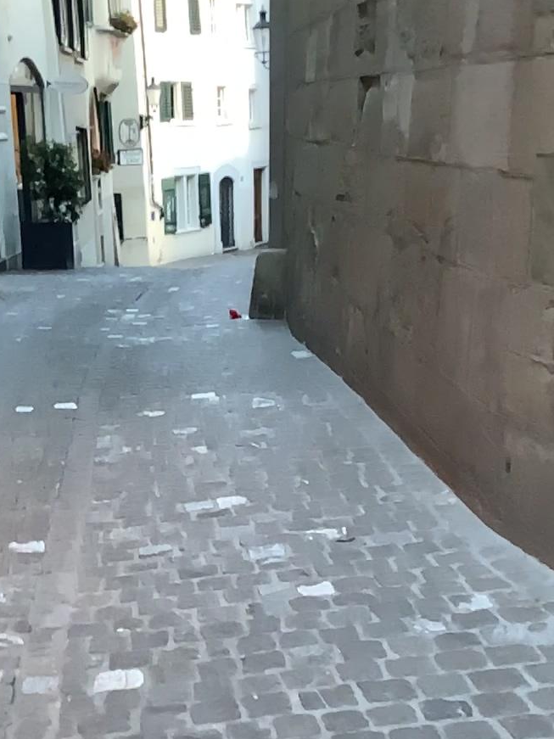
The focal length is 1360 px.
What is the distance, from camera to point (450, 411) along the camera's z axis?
14.5 ft

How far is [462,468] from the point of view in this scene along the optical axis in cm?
428

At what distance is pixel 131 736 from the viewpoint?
2.67m

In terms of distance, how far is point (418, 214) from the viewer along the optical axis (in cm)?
486

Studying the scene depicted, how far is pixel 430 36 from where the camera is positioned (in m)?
4.66

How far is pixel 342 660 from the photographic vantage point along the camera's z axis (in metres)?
2.97

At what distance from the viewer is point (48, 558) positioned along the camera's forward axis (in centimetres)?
379

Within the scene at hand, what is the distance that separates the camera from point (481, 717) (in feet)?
8.70

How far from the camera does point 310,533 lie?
12.8ft
